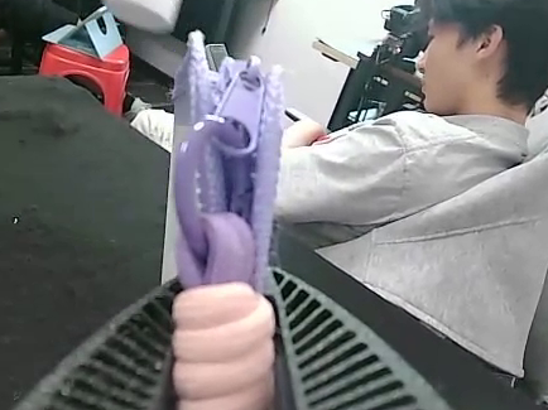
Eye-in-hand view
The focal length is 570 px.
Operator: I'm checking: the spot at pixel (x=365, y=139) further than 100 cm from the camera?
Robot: no
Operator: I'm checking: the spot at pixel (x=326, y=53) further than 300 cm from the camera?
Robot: no
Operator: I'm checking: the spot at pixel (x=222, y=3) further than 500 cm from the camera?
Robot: no
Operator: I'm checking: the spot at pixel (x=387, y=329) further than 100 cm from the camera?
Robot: no
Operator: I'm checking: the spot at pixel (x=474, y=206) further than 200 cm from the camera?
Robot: no
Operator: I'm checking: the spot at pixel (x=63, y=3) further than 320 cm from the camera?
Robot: no
